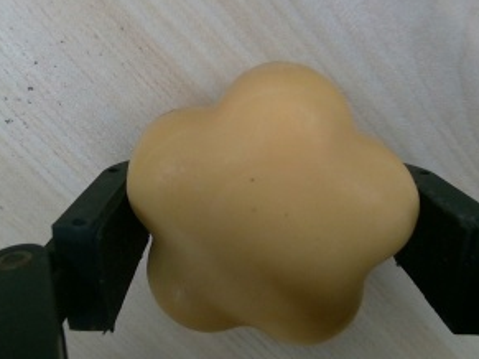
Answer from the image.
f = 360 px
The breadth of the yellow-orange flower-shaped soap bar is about 56 mm.
